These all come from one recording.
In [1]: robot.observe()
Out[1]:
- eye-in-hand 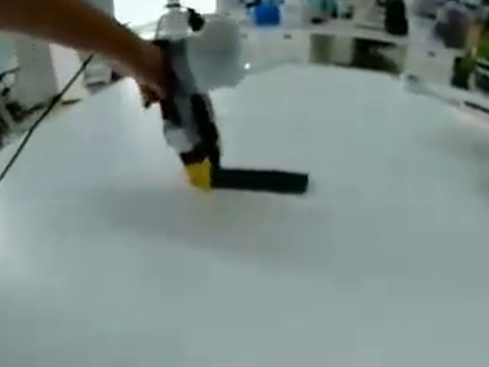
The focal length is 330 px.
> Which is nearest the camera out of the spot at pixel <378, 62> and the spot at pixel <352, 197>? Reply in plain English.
It looks like the spot at pixel <352, 197> is nearer.
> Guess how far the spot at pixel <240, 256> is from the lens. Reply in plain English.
Estimated at 11.9 inches.
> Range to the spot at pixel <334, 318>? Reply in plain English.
9.2 inches.
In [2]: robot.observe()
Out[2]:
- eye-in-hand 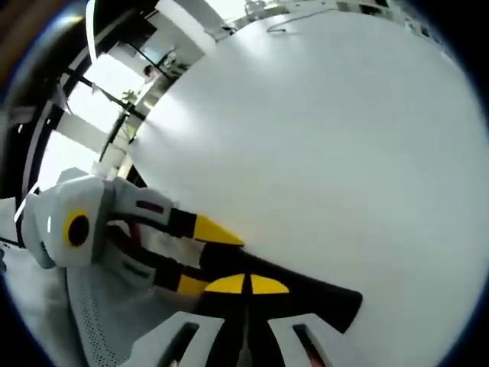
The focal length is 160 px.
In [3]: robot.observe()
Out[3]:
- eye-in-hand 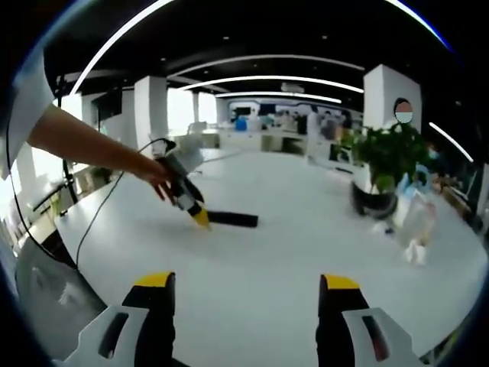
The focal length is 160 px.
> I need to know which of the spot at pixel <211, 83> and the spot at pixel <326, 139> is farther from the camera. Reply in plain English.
The spot at pixel <211, 83> is further.
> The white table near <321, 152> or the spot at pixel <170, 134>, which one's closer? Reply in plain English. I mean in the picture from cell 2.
That would be the white table near <321, 152>.
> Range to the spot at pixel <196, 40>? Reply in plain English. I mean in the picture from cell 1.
Depth: 11.5 inches.
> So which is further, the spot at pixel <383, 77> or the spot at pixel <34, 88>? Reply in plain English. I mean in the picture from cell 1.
I think the spot at pixel <34, 88>.
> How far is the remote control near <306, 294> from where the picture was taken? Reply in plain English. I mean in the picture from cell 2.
About 3.8 inches.
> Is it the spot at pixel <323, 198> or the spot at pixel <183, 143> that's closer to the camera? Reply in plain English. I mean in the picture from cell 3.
Pretty sure it's the spot at pixel <183, 143>.
